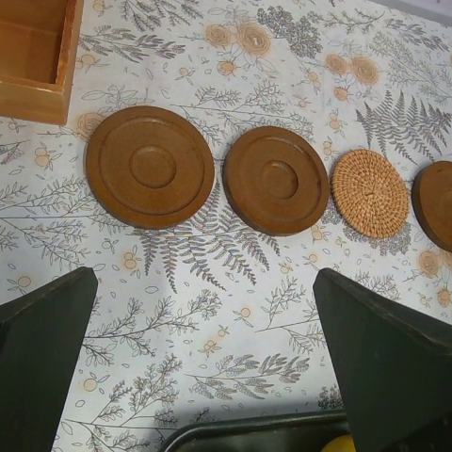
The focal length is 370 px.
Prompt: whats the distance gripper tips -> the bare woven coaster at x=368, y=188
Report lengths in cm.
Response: about 29.7 cm

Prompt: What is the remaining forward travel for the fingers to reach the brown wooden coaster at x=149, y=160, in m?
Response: about 0.167 m

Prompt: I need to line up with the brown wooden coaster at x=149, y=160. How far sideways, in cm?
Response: 5.0 cm left

